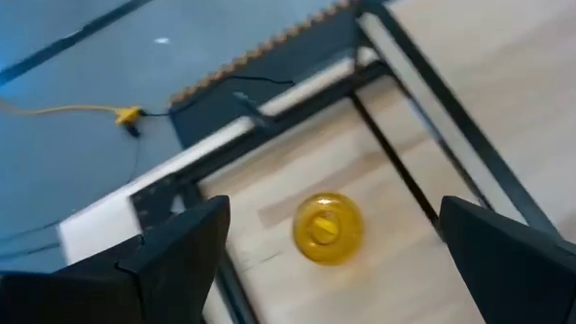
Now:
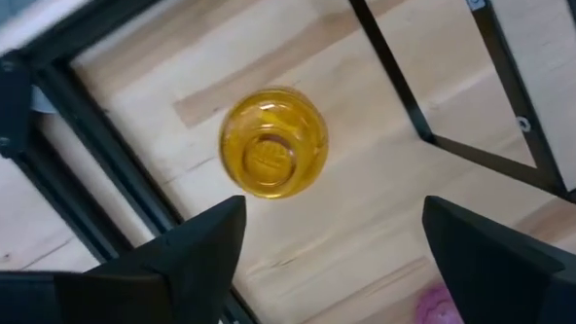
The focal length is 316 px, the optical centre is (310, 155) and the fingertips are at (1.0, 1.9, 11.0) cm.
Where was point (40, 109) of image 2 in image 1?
[176, 211]
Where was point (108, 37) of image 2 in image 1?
[222, 168]
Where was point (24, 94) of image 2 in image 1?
[170, 199]
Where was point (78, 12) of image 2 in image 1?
[211, 152]
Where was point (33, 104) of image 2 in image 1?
[172, 207]
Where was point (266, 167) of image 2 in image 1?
[321, 231]
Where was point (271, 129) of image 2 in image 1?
[326, 209]
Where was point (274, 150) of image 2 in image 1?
[327, 220]
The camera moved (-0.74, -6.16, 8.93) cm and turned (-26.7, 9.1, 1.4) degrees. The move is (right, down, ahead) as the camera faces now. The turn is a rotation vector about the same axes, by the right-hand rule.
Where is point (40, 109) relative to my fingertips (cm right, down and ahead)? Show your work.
Match in image 1: (176, 211)
Lens distortion: small
Corrected for the turn = (176, 211) rotated by (26.7, -9.1, -1.4) degrees = (106, 63)
Parallax in x = 106 − 40 = 66 px
Pixels from centre = 106 − 310 = -204 px
Depth = (focal length × move right − pixels from centre × move ahead) ÷ parallax = (316 × (-0.74) − (-204) × 8.93) ÷ 66 = (-233.84 − (-1821.72)) ÷ 66 = 1587.88 ÷ 66 = 24.1 cm
Right of the camera ≈ -20.9 cm
Down from the camera ≈ -3.6 cm
Offset = (right, down, depth) − fingertips = (-20.9, -3.6, 24.1) − (1.0, 1.9, 11.0) = (-21.9, -5.5, 13.1) cm
Between the fingers? no
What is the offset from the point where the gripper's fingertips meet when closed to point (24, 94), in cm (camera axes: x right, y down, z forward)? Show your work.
Match in image 1: (170, 199)
Lens distortion: small
Corrected for the turn = (170, 199) rotated by (26.7, -9.1, -1.4) degrees = (95, 49)
Parallax in x = 95 − 24 = 71 px
Pixels from centre = 95 − 310 = -215 px
Depth = (focal length × move right − pixels from centre × move ahead) ÷ parallax = (316 × (-0.74) − (-215) × 8.93) ÷ 71 = (-233.84 − (-1919.95)) ÷ 71 = 1686.11 ÷ 71 = 23.7 cm
Right of the camera ≈ -21.7 cm
Down from the camera ≈ -4.6 cm
Offset = (right, down, depth) − fingertips = (-21.7, -4.6, 23.7) − (1.0, 1.9, 11.0) = (-22.7, -6.5, 12.7) cm
Between the fingers? no
